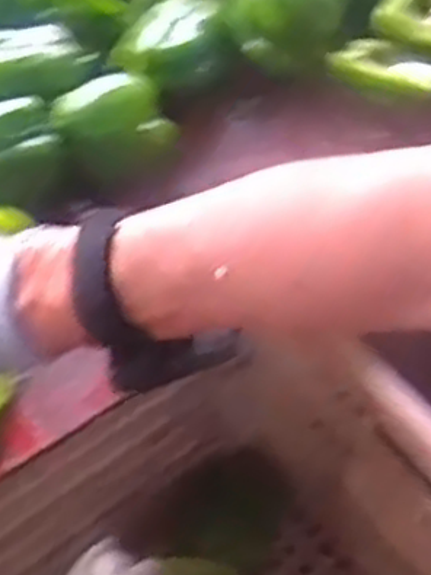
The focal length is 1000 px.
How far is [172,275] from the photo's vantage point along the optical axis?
1.489 feet

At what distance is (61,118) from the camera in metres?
0.73

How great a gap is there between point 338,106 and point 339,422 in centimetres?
26.6

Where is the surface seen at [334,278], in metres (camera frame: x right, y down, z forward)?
(0.049, -0.004, 0.418)

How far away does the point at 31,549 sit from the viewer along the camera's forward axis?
0.87m

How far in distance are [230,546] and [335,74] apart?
1.608 feet

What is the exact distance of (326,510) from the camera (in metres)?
0.96

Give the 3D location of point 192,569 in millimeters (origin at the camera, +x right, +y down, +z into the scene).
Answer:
(-20, 255, 940)

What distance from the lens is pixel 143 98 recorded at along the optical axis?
0.74 m

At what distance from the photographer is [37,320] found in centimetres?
49.0

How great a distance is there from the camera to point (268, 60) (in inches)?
32.02

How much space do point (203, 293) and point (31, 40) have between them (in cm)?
41.7

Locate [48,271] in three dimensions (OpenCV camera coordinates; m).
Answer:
(-0.082, -0.008, 0.496)

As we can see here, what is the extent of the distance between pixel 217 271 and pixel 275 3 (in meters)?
0.41

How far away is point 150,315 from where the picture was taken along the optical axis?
1.545 feet

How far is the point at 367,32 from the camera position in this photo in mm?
839

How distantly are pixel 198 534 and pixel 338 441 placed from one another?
0.746 feet
